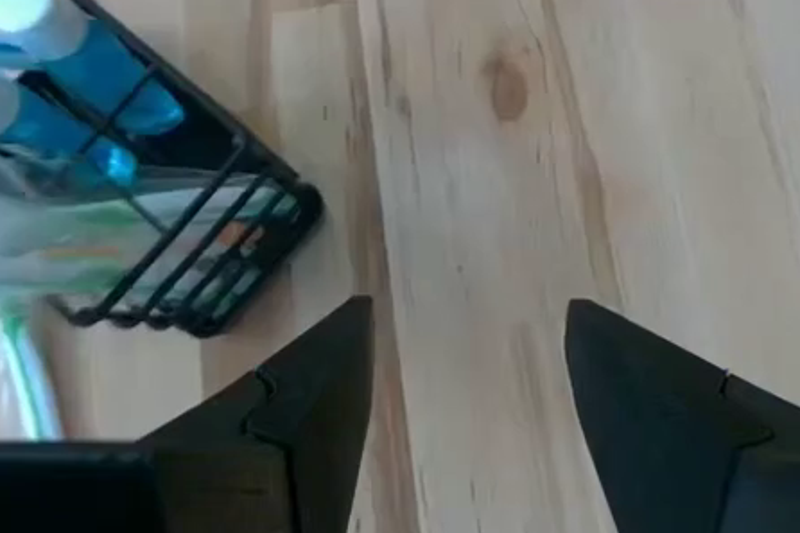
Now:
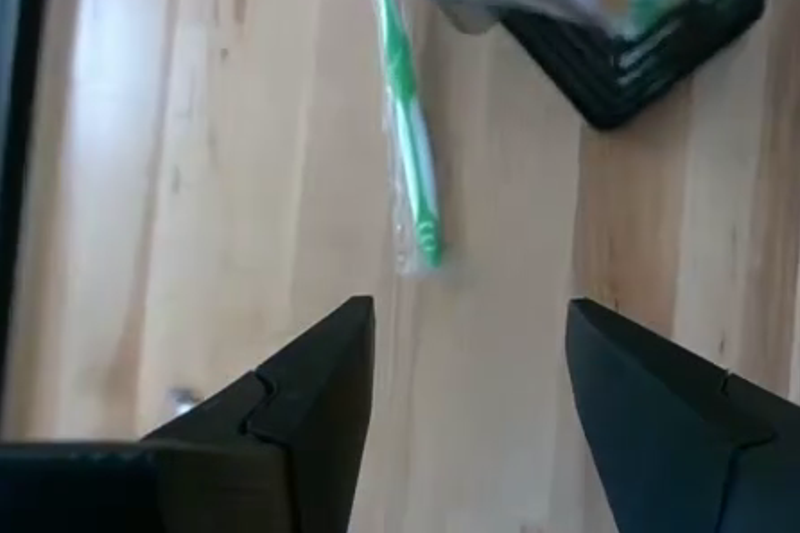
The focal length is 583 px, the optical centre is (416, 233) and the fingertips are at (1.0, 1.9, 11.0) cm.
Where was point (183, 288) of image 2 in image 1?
out of view
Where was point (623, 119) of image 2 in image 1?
[224, 320]
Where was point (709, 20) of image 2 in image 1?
[281, 219]
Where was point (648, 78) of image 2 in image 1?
[235, 282]
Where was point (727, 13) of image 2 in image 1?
[295, 211]
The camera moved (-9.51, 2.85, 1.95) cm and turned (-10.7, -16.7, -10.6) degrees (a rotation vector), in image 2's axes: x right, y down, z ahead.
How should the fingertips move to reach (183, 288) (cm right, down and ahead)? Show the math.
In image 1: out of view, so can't triangulate
Estimated depth ~ 31.0 cm
Right of the camera = (x - centre x) * depth / focal length = (183 - 416) * 31.0 / 583 = -12.4 cm
Down from the camera = (y - centre y) * depth / focal length = (288 - 233) * 31.0 / 583 = 2.9 cm
Offset = (right, down, depth) - fingertips = (-12.4, 2.9, 31.0) - (1.0, 1.9, 11.0) = (-13.4, 1.0, 20.0) cm
If I closed now, would that point be between the fingertips? no
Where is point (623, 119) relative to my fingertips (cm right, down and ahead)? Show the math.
In image 1: (224, 320)
Lens distortion: small
Corrected for the turn = (224, 320) rotated by (10.7, 16.7, 10.6) degrees = (399, 189)
Parallax in x = 399 - 623 = -224 px
Pixels from centre = 399 - 416 = -17 px
Depth = (focal length * move right - pixels from centre * move ahead) / parallax = (583 * (-9.51) - (-17) * 1.95) / (-224) = (-5544.33 - (-33.15)) / (-224) = -5511.18 / (-224) = 24.6 cm
Right of the camera = (x - centre x) * depth / focal length = (623 - 416) * 24.6 / 583 = 8.7 cm
Down from the camera = (y - centre y) * depth / focal length = (119 - 233) * 24.6 / 583 = -4.8 cm
Offset = (right, down, depth) - fingertips = (8.7, -4.8, 24.6) - (1.0, 1.9, 11.0) = (7.7, -6.7, 13.6) cm
If I closed now, would that point be between the fingertips? no
